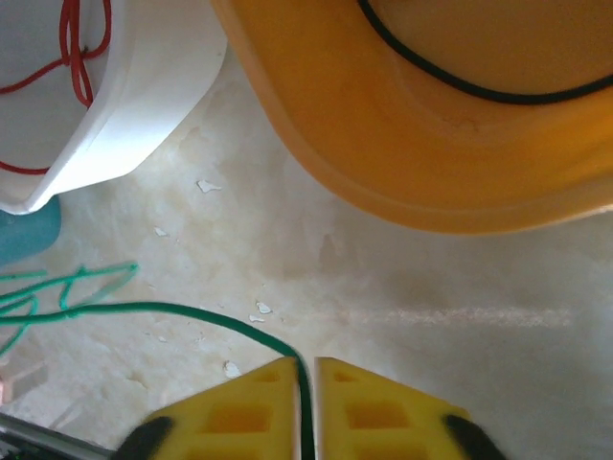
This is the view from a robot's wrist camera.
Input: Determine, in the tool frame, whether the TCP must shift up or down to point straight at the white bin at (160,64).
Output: up
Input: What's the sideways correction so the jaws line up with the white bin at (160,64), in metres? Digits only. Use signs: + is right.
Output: -0.05
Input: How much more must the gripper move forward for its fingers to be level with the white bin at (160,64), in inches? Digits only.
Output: 3
